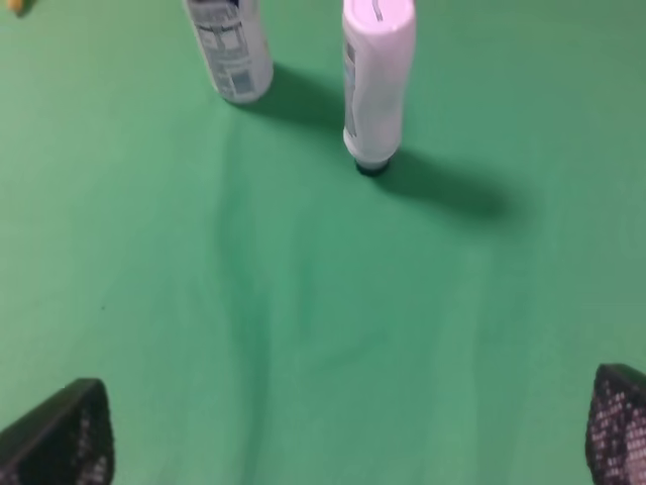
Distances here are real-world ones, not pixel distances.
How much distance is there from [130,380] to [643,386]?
335 millimetres

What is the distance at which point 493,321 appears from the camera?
1.264 ft

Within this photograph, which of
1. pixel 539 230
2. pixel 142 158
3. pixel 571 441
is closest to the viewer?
pixel 571 441

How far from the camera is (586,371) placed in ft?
1.208

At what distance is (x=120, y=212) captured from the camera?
0.440 metres

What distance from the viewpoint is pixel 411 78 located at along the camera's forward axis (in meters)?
0.473

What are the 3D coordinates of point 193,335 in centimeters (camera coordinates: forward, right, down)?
(39.4, -8.2, 5.7)

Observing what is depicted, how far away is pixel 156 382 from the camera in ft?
1.254

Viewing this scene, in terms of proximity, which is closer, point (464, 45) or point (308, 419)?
point (308, 419)

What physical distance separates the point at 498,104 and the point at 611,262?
14.2cm

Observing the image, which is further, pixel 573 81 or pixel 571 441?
pixel 573 81

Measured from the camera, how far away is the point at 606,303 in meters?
0.386

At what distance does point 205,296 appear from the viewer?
40.5cm

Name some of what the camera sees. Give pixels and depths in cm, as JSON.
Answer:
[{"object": "blue-capped white spray can", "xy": [229, 47], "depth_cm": 40.6}]

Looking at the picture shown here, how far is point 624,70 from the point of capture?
462 mm

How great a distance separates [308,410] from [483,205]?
0.600 feet

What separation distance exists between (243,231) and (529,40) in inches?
10.62

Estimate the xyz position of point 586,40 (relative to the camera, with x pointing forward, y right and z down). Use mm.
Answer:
(477, 207, -160)
